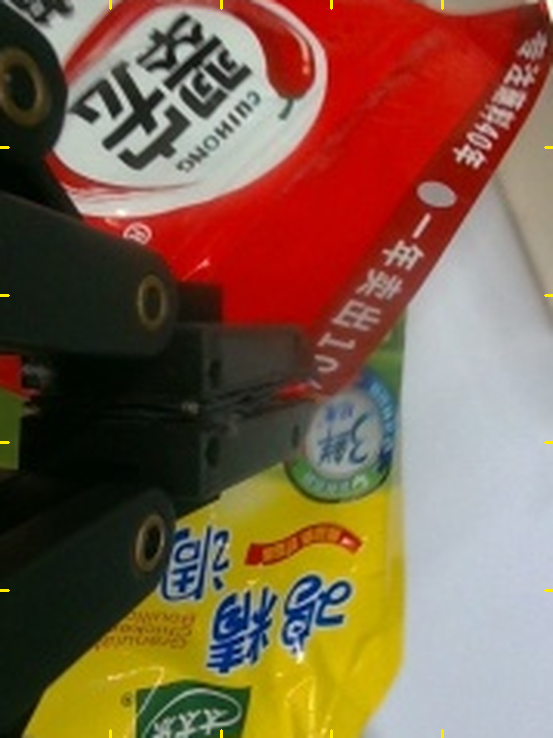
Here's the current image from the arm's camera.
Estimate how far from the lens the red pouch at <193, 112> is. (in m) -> 0.147 m
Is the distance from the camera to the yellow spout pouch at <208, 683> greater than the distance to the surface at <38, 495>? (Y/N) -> Y
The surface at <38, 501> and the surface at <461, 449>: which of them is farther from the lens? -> the surface at <461, 449>
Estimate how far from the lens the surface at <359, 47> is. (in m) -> 0.161 m
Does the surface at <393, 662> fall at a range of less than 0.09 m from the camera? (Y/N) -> N
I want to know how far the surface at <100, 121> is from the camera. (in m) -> 0.144 m
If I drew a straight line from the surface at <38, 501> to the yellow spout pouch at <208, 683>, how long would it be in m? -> 0.136 m
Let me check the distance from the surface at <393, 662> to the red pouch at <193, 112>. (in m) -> 0.177 m
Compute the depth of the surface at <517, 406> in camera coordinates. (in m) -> 0.254 m
